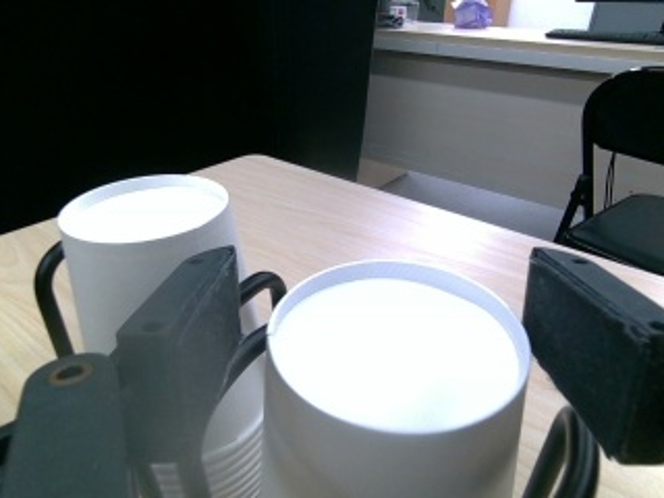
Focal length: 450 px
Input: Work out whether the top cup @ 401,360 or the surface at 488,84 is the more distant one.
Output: The surface at 488,84
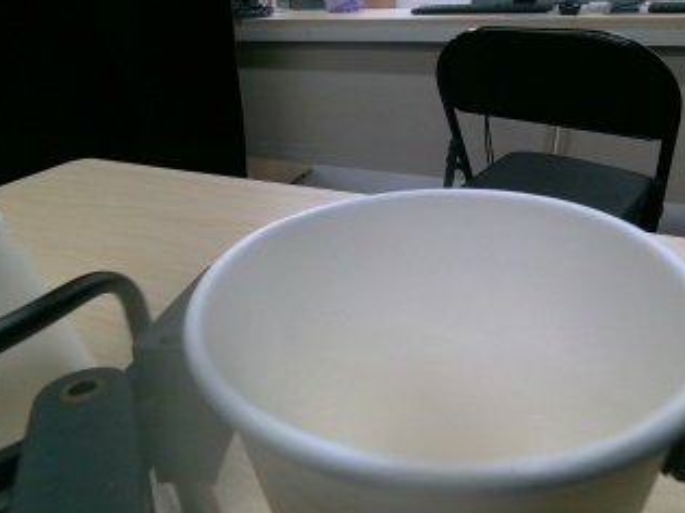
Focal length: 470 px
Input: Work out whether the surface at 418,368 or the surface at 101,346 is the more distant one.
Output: The surface at 101,346
